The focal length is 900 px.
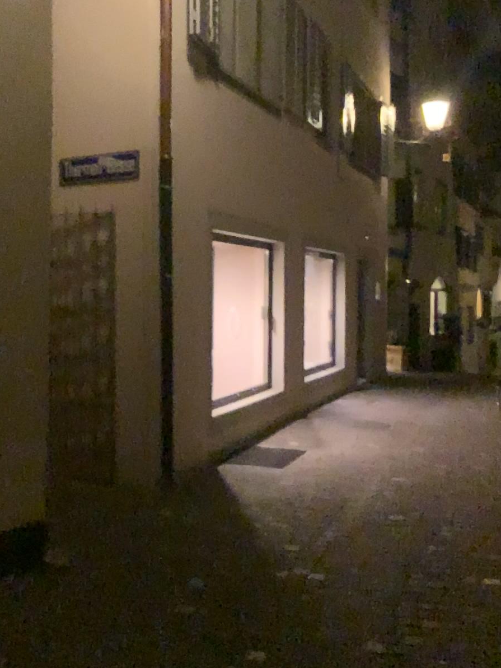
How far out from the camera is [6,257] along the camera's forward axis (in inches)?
186

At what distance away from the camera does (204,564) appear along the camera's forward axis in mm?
4961

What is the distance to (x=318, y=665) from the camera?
3.76 metres

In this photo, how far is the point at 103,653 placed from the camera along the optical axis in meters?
3.81

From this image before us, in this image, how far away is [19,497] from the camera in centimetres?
489

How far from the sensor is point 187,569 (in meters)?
4.87

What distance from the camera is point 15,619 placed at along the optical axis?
407 cm

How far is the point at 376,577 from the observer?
4.90m

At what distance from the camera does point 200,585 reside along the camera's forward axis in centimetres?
465
